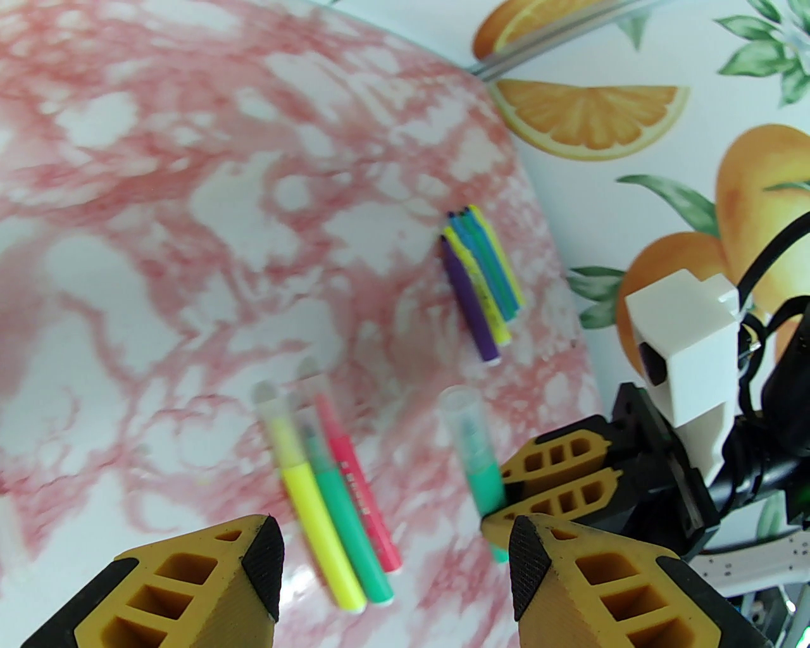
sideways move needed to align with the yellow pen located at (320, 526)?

Left 3.0 centimetres.

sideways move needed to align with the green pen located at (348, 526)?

Left 1.6 centimetres.

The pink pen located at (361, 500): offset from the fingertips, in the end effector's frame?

Left 0.9 centimetres; down 10.6 centimetres; forward 9.6 centimetres.

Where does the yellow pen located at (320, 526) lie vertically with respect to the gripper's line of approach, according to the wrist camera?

Down 10.2 centimetres.

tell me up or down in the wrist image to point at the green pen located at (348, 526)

Down.

